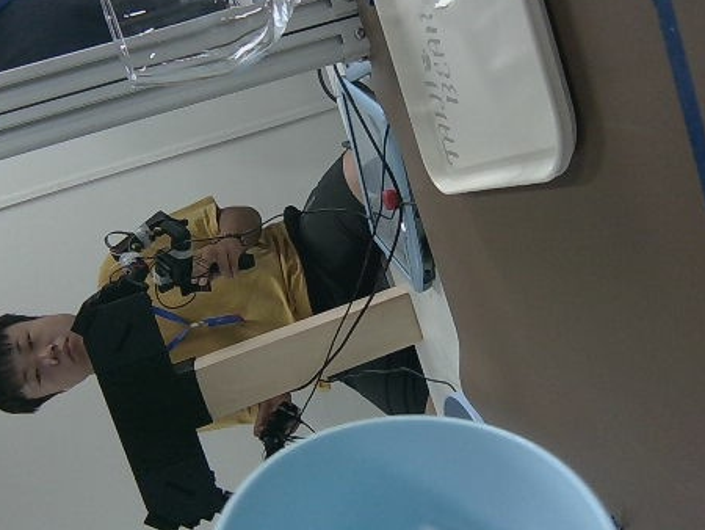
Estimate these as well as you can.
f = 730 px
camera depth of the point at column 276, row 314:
1642 millimeters
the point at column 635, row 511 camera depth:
438 millimeters
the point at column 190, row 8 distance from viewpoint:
397 millimeters
